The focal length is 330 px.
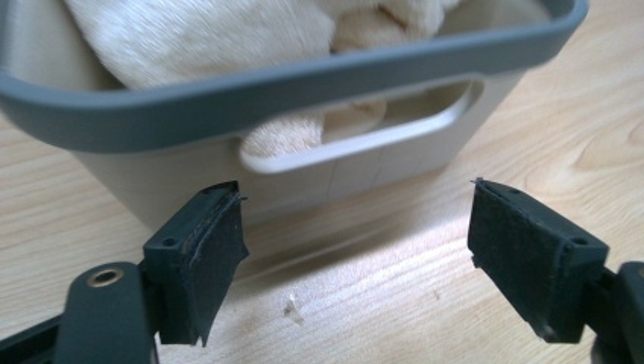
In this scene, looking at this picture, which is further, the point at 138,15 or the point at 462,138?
the point at 462,138

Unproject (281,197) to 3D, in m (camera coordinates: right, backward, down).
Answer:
(-0.016, -0.136, 0.007)

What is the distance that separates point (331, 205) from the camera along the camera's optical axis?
0.533 ft

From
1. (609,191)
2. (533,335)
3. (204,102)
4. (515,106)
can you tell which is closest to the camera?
(204,102)

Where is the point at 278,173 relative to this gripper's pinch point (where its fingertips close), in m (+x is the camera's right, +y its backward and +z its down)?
(-0.025, -0.001, -0.009)

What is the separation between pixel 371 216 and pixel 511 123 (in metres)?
0.12

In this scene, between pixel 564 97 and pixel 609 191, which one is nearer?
pixel 609 191

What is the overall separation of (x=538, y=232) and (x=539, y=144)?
159 mm

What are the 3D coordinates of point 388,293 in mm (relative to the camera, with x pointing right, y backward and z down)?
(29, -143, 49)

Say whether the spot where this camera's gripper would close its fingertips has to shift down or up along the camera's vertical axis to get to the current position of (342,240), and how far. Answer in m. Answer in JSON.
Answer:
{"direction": "down", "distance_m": 0.021}

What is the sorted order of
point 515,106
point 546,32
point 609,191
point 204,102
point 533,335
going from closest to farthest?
point 204,102 → point 546,32 → point 533,335 → point 609,191 → point 515,106

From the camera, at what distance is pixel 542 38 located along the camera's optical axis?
105mm

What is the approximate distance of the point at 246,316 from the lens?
0.13 m

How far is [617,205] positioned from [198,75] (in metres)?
0.22

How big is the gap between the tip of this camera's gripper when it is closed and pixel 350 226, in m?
0.05

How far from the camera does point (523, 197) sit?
84 mm

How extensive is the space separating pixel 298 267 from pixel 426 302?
0.06m

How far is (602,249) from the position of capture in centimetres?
6.3

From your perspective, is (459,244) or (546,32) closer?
(546,32)

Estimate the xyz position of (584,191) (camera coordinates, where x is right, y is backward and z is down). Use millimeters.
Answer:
(148, -183, 6)

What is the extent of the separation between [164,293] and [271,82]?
0.167 ft

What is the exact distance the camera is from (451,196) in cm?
17.3

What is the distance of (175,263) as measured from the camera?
0.211 feet

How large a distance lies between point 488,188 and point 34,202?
0.19 meters

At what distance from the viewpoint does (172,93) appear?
0.231 ft

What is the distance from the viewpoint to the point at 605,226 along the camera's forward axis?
0.17 m

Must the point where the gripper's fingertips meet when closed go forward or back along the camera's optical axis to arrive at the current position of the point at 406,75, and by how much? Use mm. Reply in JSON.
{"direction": "back", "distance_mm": 20}
